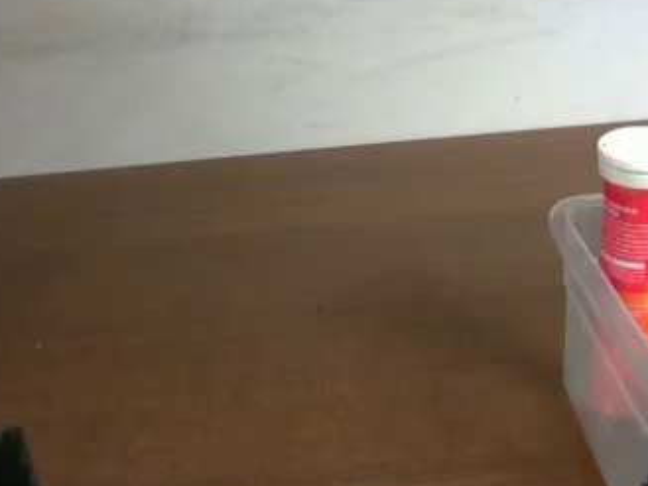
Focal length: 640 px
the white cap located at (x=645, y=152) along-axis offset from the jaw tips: 160 millimeters
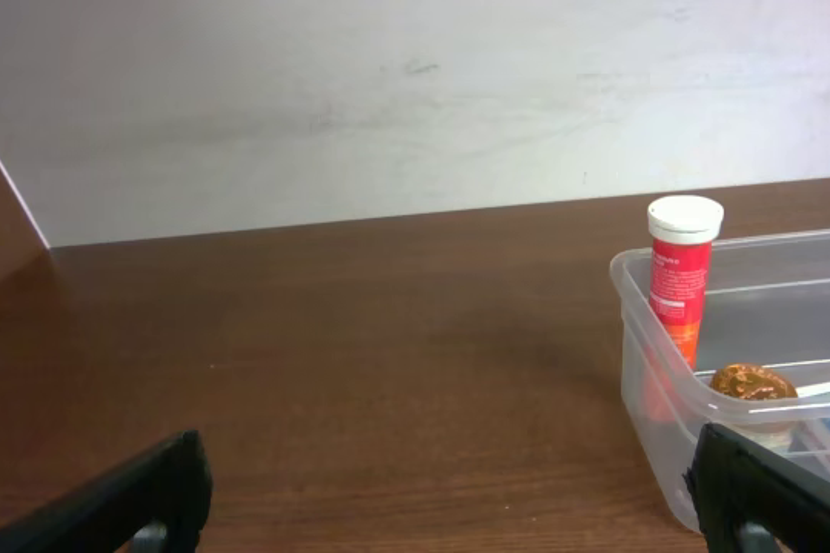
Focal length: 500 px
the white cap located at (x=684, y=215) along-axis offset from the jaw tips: 160 millimeters
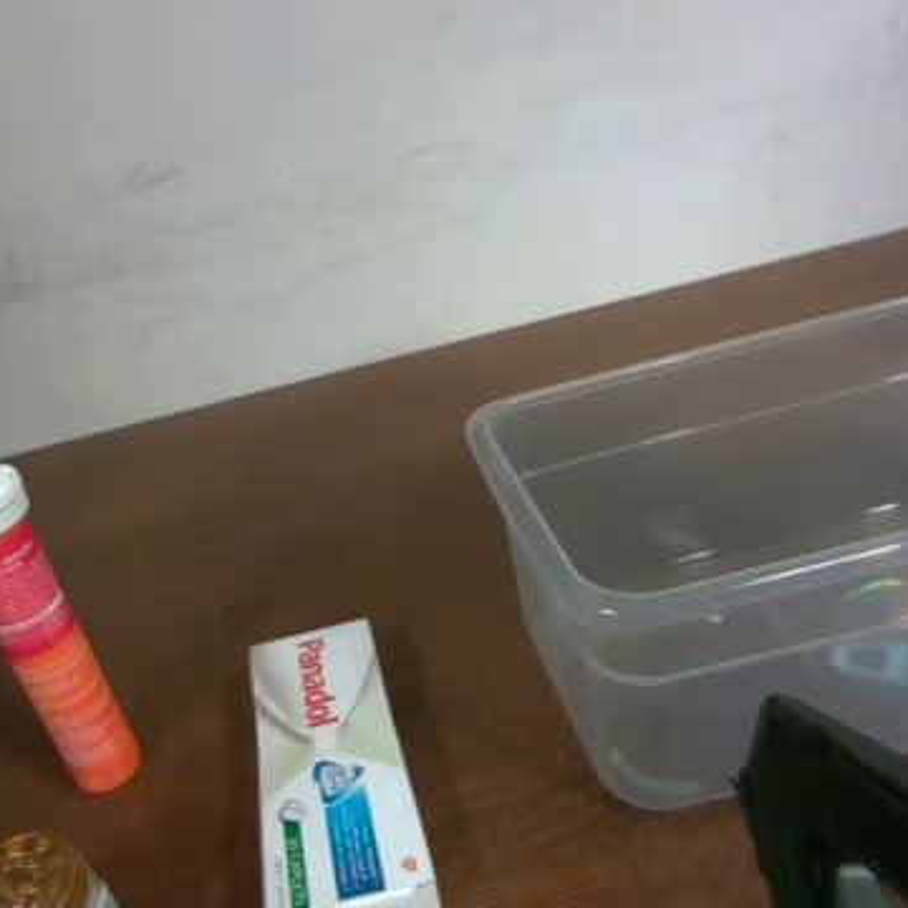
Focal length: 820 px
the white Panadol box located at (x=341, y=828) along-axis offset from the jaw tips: 107 millimeters
